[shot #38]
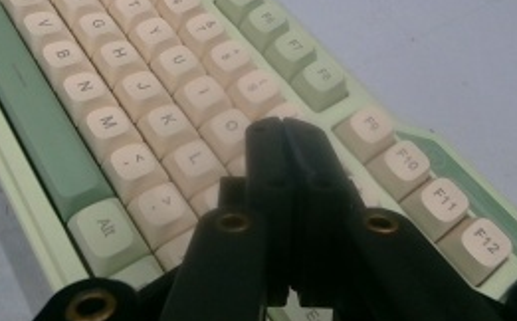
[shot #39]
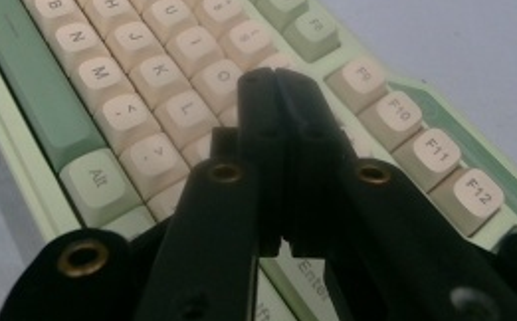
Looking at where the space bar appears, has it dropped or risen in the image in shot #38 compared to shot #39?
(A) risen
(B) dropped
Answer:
B
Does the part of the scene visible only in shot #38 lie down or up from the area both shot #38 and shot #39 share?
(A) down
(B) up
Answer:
B
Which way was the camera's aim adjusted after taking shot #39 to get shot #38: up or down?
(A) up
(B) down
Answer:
A
